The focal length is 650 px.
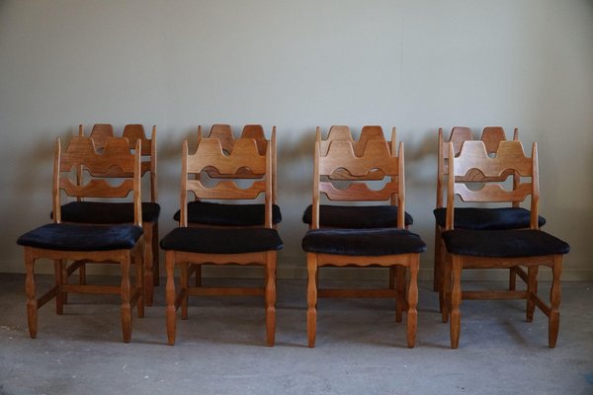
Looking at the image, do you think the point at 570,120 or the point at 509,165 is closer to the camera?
the point at 509,165

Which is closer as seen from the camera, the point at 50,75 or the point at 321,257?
the point at 321,257

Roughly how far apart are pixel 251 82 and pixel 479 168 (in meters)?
1.75

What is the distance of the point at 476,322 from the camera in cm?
391

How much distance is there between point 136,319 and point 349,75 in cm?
219

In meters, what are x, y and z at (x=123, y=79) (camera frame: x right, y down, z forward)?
(-1.24, -0.85, 4.68)

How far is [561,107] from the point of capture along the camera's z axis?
4.62 meters

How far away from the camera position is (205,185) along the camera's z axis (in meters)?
4.71

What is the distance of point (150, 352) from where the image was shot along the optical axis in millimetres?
3447

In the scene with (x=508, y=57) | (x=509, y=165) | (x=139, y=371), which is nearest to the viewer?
(x=139, y=371)

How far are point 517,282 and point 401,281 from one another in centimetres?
121

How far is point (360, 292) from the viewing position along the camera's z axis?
3.80 metres

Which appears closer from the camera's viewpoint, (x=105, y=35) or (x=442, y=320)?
(x=442, y=320)

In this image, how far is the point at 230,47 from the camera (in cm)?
462

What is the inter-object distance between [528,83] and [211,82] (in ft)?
7.35

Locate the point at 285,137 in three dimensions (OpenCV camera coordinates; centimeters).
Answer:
(-8, -43, 468)

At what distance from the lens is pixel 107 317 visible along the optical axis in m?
3.95

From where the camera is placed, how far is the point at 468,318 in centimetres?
398

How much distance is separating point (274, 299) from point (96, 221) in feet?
4.21

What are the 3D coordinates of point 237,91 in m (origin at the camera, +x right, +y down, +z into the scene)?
(-0.42, -0.76, 4.66)

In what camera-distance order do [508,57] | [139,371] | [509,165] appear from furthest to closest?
[508,57]
[509,165]
[139,371]

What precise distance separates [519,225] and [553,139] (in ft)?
3.38

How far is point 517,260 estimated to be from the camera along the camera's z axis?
3424 mm
